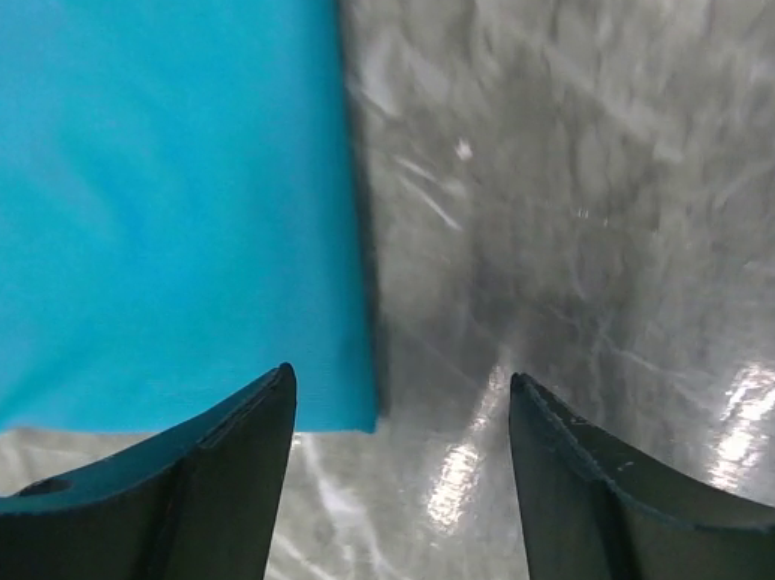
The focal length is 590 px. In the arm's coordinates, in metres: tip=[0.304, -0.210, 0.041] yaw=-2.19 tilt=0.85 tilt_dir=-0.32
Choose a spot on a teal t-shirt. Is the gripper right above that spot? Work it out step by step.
Teal t-shirt: at (142, 178)
Going straight down, the gripper lands at: (442, 364)
Gap right in the picture ≈ -0.108 m
Gap up in the picture ≈ 0.060 m
Picture right, in the arm's axes = (cos(yaw), sin(yaw)) = (cos(-2.19), sin(-2.19)) = (-0.580, -0.814)
Picture up, in the arm's axes = (-sin(yaw), cos(yaw)) = (0.814, -0.580)
Move = gap right · picture right + gap up · picture up = -0.108 · (-0.580, -0.814) + 0.060 · (0.814, -0.580) = (0.111, 0.053) m
Goal = tip + move = (0.304, -0.210) + (0.111, 0.053) = (0.415, -0.157) m
Length of the move = √(0.111² + 0.053²) = 0.123 m
Lined up (within 0.02 m)? 0.123 ≥ 0.02, so no
